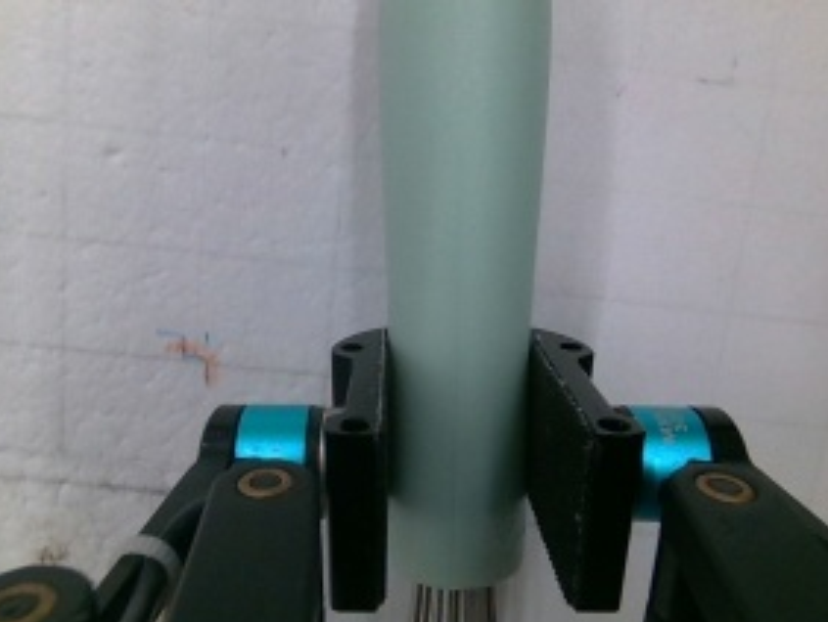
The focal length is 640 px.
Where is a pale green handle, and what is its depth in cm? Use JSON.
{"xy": [465, 48], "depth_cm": 7.5}
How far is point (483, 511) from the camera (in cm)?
8.9
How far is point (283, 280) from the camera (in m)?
0.112
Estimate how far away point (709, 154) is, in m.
0.110
